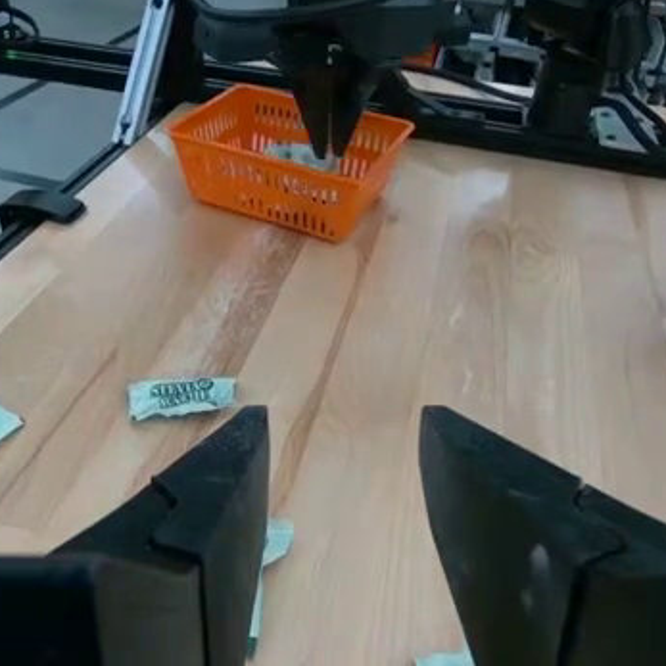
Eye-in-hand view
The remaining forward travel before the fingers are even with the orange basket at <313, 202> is 325 mm.
